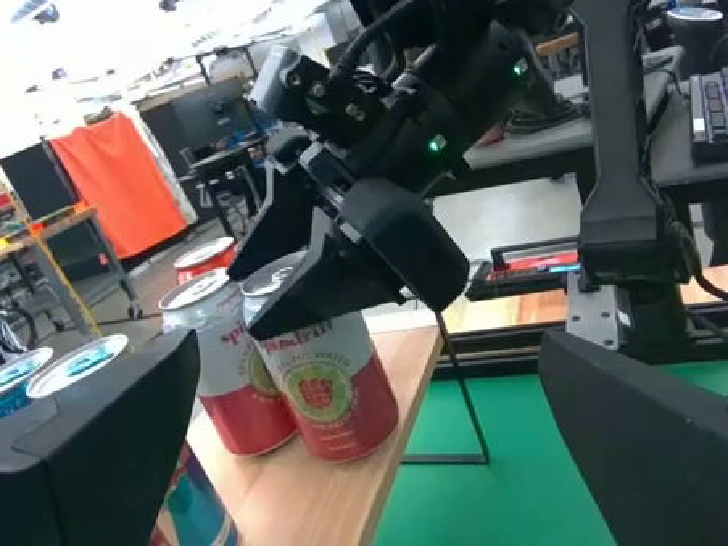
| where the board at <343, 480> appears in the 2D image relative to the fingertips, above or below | below |
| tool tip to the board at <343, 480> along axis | 0.149 meters |
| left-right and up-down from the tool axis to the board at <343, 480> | 0.001 meters right and 0.173 meters down |
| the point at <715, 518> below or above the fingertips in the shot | below |
